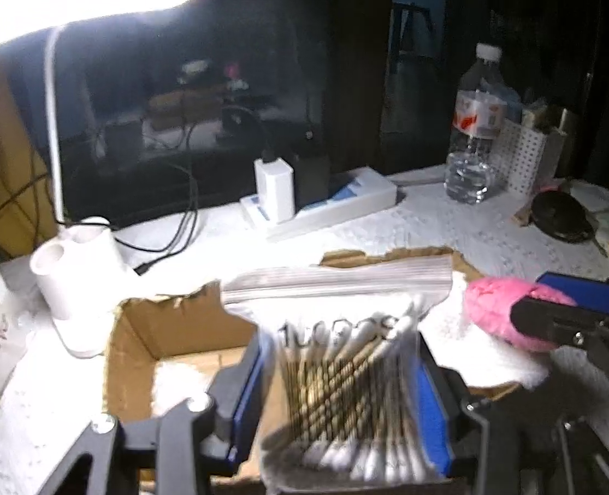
Distance (the open cardboard box at (157, 323), the pink toy at (490, 302)) (metres) = 0.21
point (490, 7) → point (602, 330) length (metres) = 0.65
the pink toy at (490, 302) vs the open cardboard box at (157, 323) nearer = pink toy
estimated 3D distance, point (290, 123) to point (448, 319) (metres) = 0.36
spatial distance point (422, 134) to point (434, 455) (metres) = 0.57
